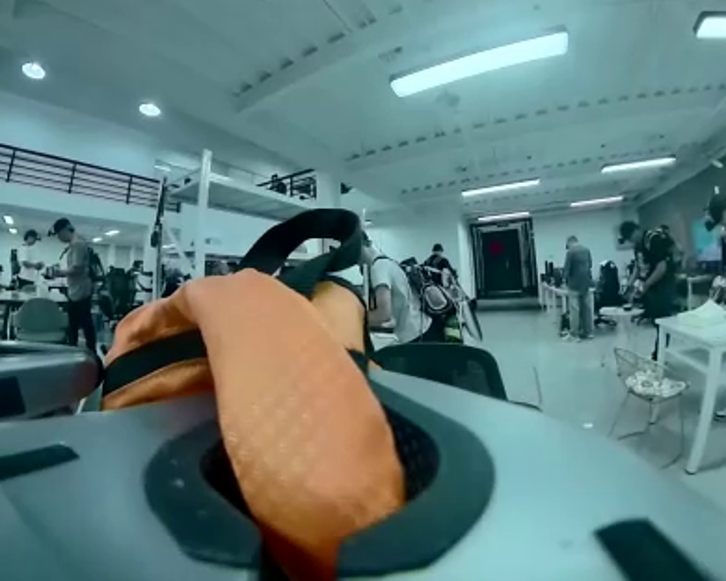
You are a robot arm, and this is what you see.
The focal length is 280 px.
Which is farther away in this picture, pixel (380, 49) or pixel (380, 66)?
pixel (380, 66)

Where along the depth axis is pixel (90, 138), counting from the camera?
4.39 m

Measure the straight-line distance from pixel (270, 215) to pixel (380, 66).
1.69 m

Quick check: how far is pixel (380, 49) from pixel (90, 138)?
7.86 m

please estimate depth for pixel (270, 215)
2.53 m

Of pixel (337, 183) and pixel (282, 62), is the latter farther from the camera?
no

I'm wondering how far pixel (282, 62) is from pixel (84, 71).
1.79 m

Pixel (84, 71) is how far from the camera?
1.19 m

